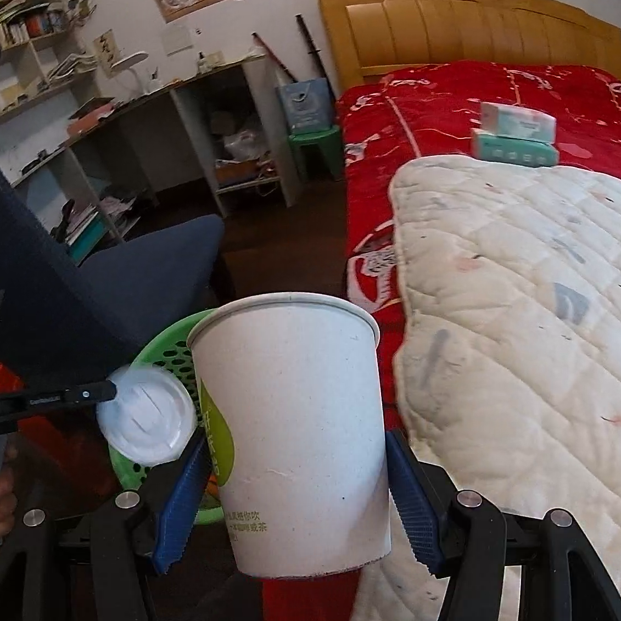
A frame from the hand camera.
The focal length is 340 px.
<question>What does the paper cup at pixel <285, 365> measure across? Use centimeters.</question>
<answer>Roughly 5.3 cm</answer>
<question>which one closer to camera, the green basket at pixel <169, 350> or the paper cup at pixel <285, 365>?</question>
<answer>The paper cup</answer>
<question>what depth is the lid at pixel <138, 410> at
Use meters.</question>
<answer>Roughly 0.300 m</answer>
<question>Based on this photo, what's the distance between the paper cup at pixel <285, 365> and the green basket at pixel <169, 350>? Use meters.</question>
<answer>Roughly 0.394 m</answer>
